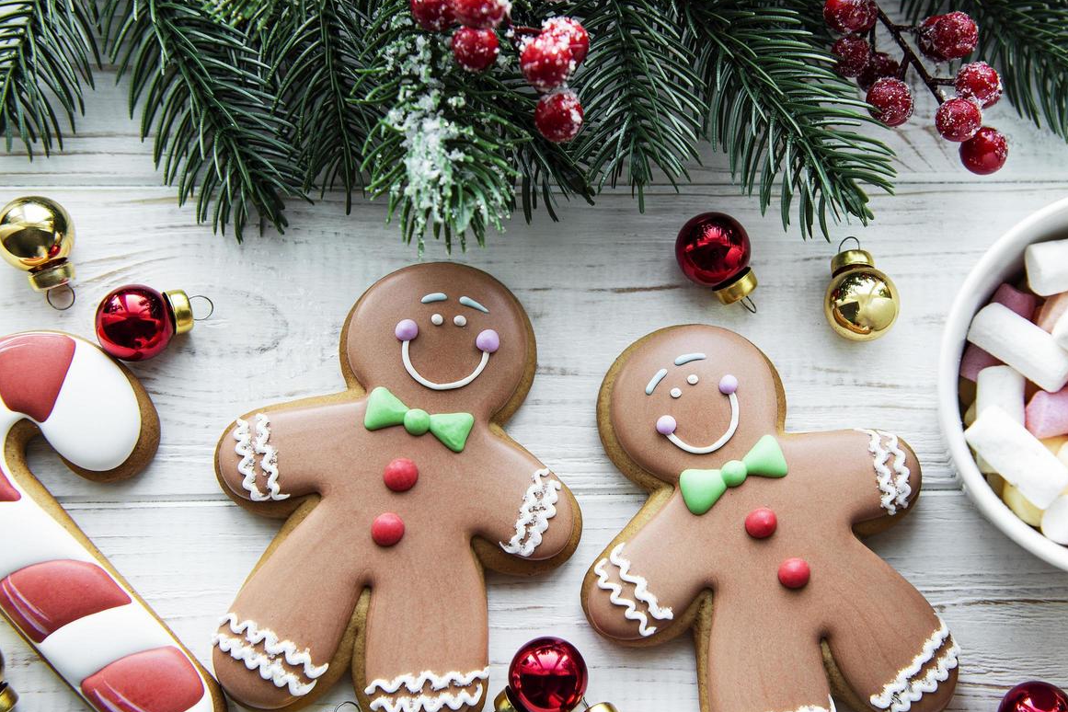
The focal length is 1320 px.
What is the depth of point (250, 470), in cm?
33.4
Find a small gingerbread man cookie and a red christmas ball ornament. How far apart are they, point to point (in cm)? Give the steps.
Small gingerbread man cookie: at (396, 510), depth ≈ 33.5 cm
Red christmas ball ornament: at (142, 321), depth ≈ 33.6 cm
Gap across the image ≈ 8.1 cm
Depth gap = 33.6 − 33.5 = 0.1 cm
Total distance = √(gap across the image² + depth gap²) = √(8.1² + 0.1²) = 8.1 cm
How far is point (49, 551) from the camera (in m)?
0.334
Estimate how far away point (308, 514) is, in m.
0.338
